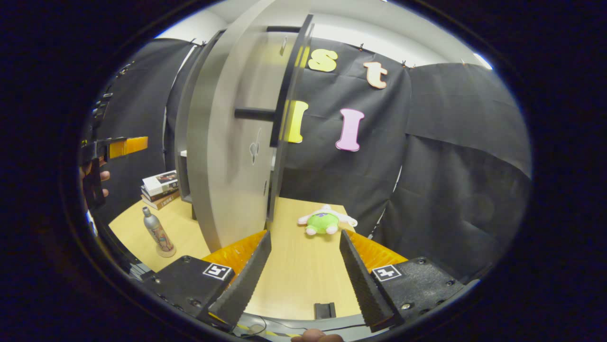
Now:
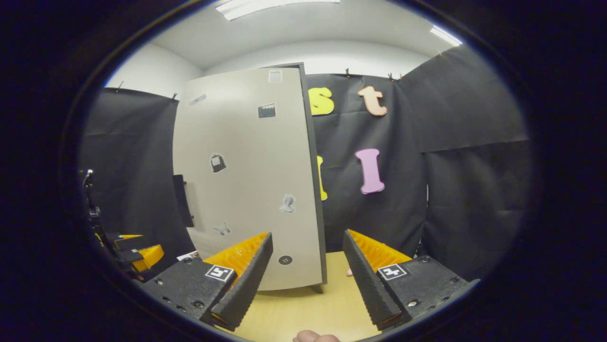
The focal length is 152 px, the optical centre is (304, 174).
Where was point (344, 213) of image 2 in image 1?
[312, 161]
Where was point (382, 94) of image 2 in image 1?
[387, 72]
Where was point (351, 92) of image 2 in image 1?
[357, 62]
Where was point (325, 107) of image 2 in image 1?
[327, 65]
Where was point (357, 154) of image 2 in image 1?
[342, 111]
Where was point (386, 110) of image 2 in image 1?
[385, 85]
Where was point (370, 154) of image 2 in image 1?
[355, 115]
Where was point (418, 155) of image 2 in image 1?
[402, 134]
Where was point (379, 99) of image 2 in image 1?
[382, 75]
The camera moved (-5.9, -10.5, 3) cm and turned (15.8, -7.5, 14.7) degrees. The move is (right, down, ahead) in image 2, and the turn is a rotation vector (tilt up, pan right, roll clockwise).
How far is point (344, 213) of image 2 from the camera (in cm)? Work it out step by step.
Match in image 1: (312, 161)
Lens distortion: too large to triangulate
Depth by eye ≈ 81.7 cm
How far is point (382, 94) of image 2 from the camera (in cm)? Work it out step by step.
Match in image 1: (387, 72)
Lens distortion: too large to triangulate
Depth by eye ≈ 83.0 cm
